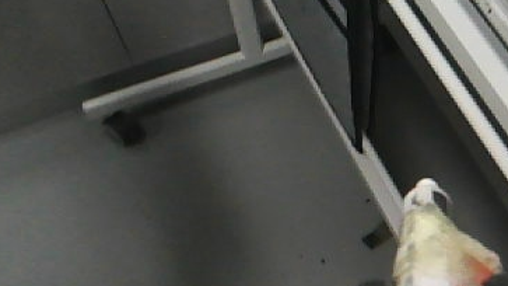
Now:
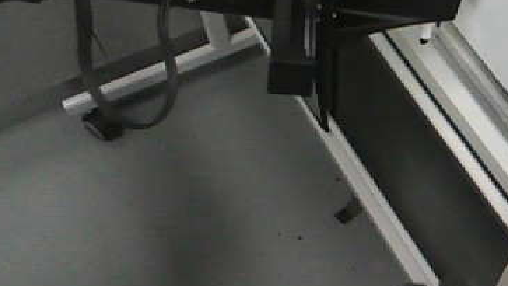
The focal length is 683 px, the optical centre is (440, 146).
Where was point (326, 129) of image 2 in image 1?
[360, 151]
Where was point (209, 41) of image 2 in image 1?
[240, 48]
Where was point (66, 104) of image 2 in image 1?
[86, 106]
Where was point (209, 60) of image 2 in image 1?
[239, 69]
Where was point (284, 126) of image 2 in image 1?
[313, 140]
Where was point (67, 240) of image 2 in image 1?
[78, 250]
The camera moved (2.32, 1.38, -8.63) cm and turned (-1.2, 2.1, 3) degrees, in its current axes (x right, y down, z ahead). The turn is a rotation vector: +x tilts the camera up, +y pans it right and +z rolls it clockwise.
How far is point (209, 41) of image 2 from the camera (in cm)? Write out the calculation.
Match in image 1: (240, 48)
Lens distortion: small
Corrected for the turn = (240, 48) rotated by (1.2, -2.1, -3) degrees = (207, 44)
Disparity in y = 44 − 41 = 3 px, too small to triangulate
Depth by eye ≈ 128.2 cm
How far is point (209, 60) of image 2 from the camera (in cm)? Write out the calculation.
Match in image 1: (239, 69)
Lens distortion: small
Corrected for the turn = (239, 69) rotated by (1.2, -2.1, -3) degrees = (207, 65)
Disparity in y = 65 − 60 = 5 px, too small to triangulate
Depth by eye ≈ 129.8 cm
